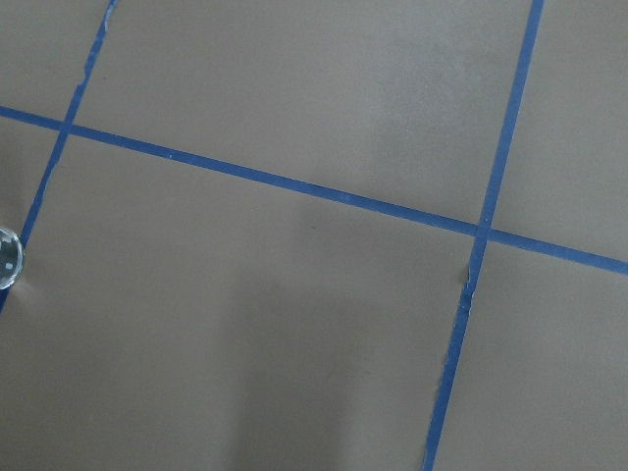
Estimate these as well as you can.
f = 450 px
[request] the depth at the point at (155, 43), in centimeters?
[reply] Somewhere near 44.7 cm.
[request] How much distance separates the camera from the point at (388, 320), in centimeters?
[reply] The depth is 38.3 cm.
[request] Give me the direct distance from the point at (556, 182) to the point at (156, 247). I need it in centimeters.
[reply] It's about 35.6 cm.
[request] How far away does the point at (556, 182) sit from the point where this was shot, in centimeters?
[reply] Its depth is about 38.8 cm.
[request] Compute the depth of the point at (107, 366) in camera coordinates. I need it in centimeters.
[reply] About 39.9 cm.
[request] Could you estimate how far the point at (175, 123) is from the camera, in centimeters?
[reply] It's 43.1 cm away.
